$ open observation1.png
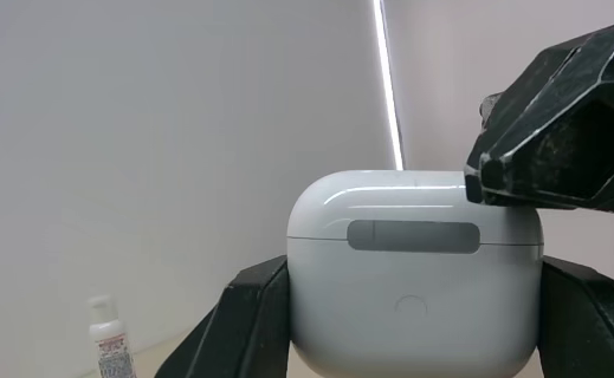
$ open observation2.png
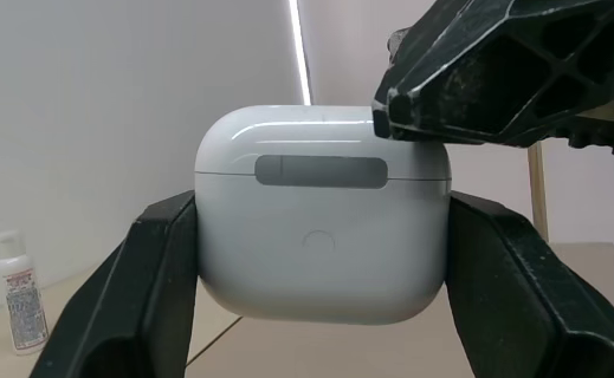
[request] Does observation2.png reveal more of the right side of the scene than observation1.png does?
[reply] yes
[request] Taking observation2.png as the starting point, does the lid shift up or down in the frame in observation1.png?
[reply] down
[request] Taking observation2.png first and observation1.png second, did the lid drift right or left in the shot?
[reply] right
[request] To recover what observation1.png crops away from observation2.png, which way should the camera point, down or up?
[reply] down
